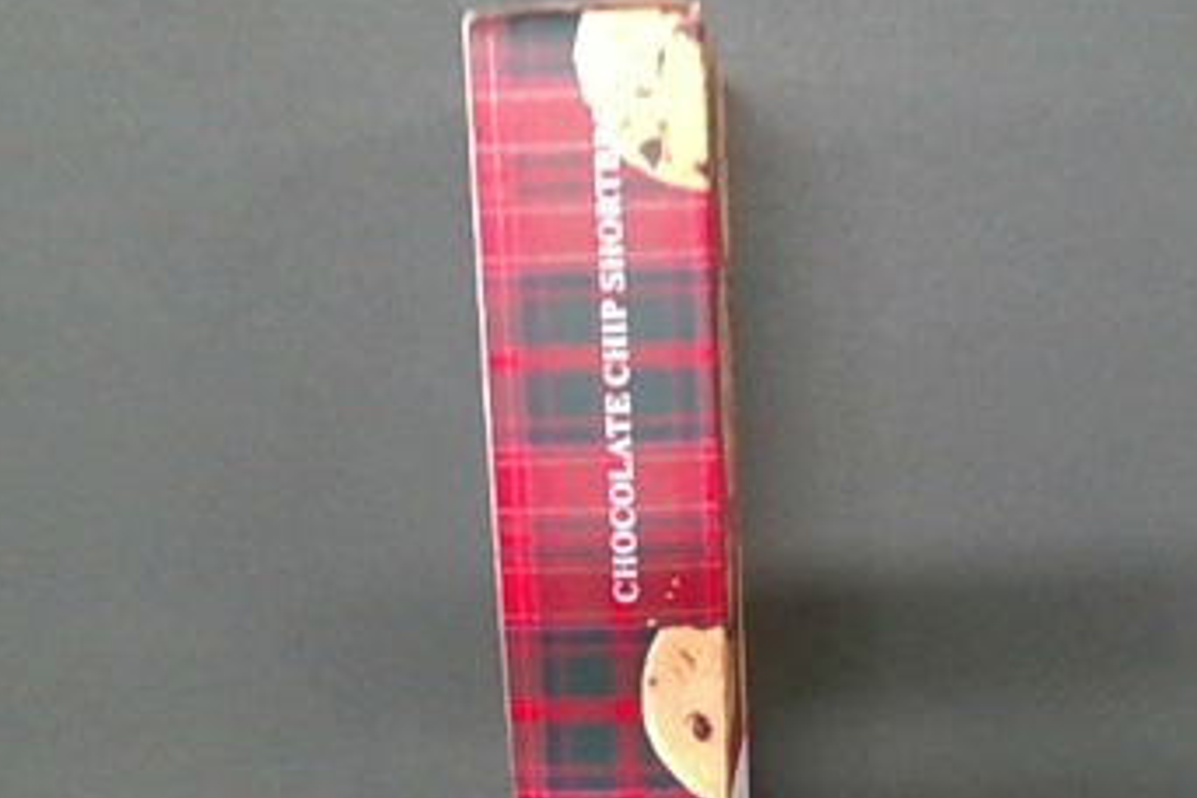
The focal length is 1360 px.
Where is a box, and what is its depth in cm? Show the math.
Position in the image: (617, 666)
Opposite edges: (504, 654), (738, 641)
Apparent size = sqrt((738 - 504)^2 + (654 - 641)^2) = 234 px
Real size ≈ 4.0 cm
Depth = focal length * real size / apparent size = 1360 * 4.0 / 234 = 23.2 cm
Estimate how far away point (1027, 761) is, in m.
0.330
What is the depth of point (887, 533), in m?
0.324
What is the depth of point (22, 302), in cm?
32.4
